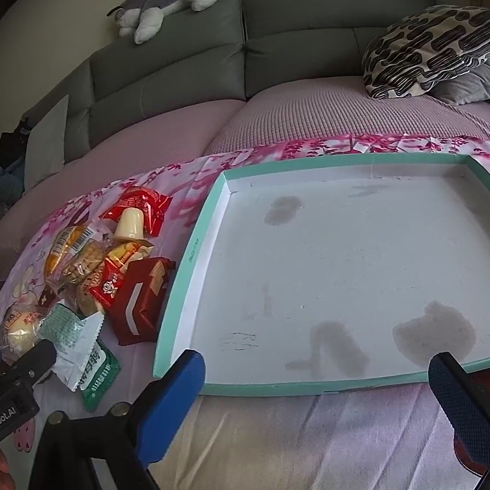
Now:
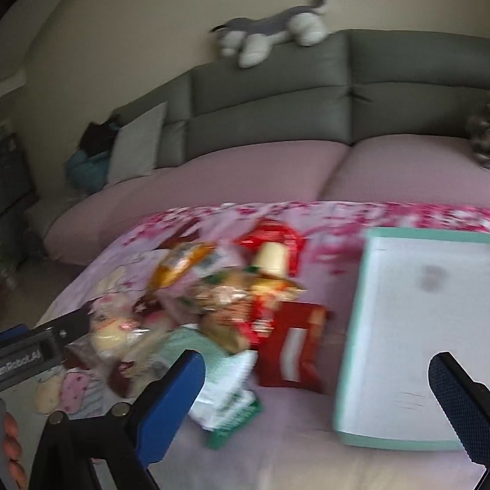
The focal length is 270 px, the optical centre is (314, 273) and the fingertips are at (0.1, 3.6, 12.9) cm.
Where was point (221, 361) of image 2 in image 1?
[72, 326]
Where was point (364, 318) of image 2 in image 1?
[200, 261]
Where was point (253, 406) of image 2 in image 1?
[109, 364]
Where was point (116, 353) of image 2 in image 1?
[26, 345]
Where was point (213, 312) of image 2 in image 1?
[78, 284]
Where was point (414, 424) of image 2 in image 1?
[248, 366]
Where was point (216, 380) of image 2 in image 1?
[70, 343]
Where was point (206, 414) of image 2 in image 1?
[70, 377]
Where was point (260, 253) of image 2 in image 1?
[121, 220]
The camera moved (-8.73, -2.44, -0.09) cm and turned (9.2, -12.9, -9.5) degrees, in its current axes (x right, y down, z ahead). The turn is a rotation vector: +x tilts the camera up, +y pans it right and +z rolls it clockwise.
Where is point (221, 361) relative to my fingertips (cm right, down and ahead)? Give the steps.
Match in image 1: (72, 326)
Lens distortion: too large to triangulate
Depth ≈ 17.0 cm
Right of the camera ≈ -6.4 cm
Down from the camera ≈ 6.0 cm
Offset = (right, down, depth) − fingertips = (-6.4, 6.0, 17.0) − (0.1, 3.6, 12.9) = (-6.5, 2.4, 4.1) cm
Is that point where the fingertips would close? no
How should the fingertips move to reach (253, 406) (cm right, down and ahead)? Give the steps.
Match in image 1: (109, 364)
Lens distortion: too large to triangulate
Depth ≈ 17.9 cm
Right of the camera ≈ -4.5 cm
Down from the camera ≈ 9.8 cm
Offset = (right, down, depth) − fingertips = (-4.5, 9.8, 17.9) − (0.1, 3.6, 12.9) = (-4.6, 6.2, 5.0) cm
Is that point where the fingertips would close? no
